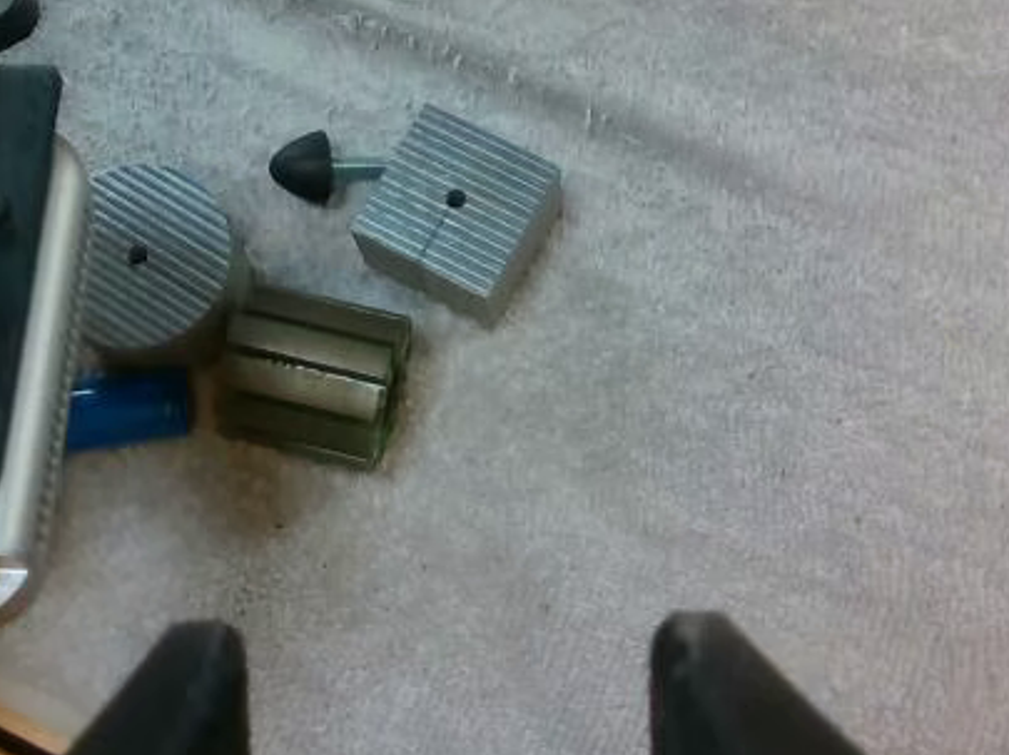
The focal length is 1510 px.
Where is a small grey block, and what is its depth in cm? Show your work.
Location: (464, 205)
Edge pixels: (421, 291), (498, 137)
Apparent size = √((498 − 421)² + (291 − 137)²) = 172 px
Actual size ≈ 4.3 cm
Distance = focal length × actual size / apparent size = 1510 × 4.3 / 172 = 37.8 cm
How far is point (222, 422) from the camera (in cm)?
37.4
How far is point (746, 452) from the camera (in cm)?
38.0
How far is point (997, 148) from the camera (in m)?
0.396
